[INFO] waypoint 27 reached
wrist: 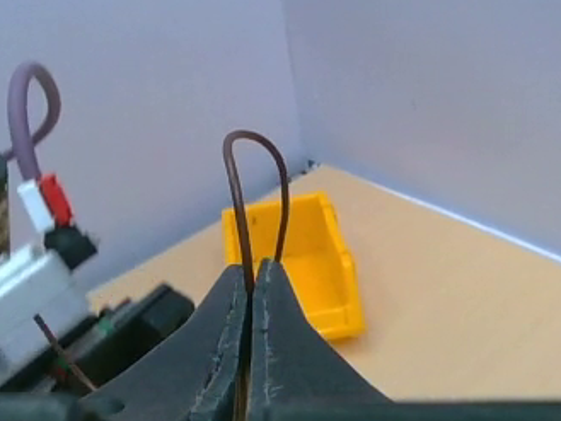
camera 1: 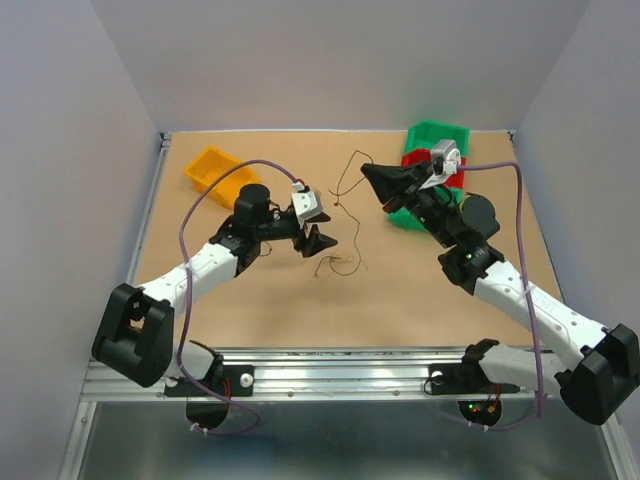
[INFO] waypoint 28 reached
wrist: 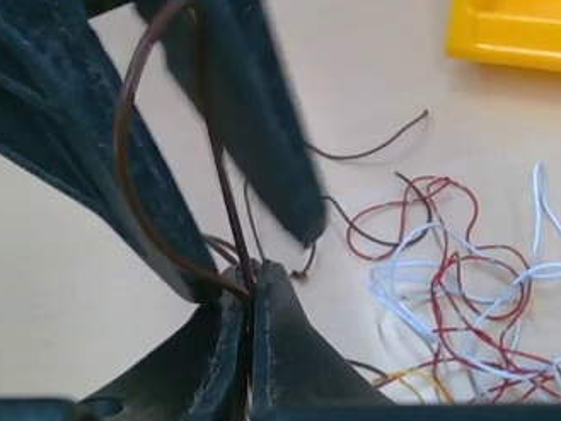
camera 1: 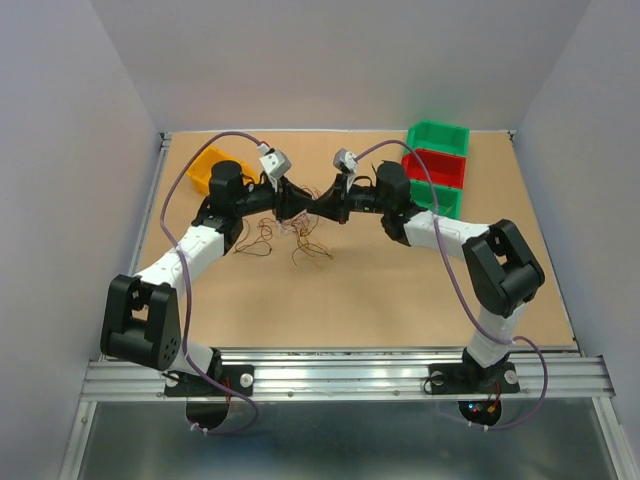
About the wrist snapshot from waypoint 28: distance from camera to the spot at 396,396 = 30.9 centimetres
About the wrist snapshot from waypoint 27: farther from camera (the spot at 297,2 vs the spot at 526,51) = the spot at 297,2
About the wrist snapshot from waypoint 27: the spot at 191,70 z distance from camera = 83.9 centimetres
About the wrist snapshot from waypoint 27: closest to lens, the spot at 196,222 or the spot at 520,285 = the spot at 520,285
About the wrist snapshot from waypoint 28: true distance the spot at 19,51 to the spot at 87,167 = 2.5 centimetres
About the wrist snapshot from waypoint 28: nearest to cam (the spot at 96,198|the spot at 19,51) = the spot at 19,51
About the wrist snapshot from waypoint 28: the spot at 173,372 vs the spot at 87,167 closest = the spot at 173,372
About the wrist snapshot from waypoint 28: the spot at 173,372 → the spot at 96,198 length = 4.7 centimetres
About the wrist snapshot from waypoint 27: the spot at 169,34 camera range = 80.4 centimetres
